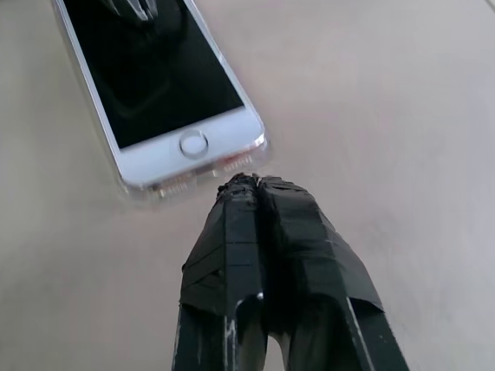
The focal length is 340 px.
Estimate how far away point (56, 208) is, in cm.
12.2
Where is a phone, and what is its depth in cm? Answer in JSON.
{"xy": [179, 119], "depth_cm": 12.6}
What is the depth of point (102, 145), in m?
0.134
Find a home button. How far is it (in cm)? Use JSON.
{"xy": [194, 145], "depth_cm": 12.1}
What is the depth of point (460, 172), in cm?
13.5
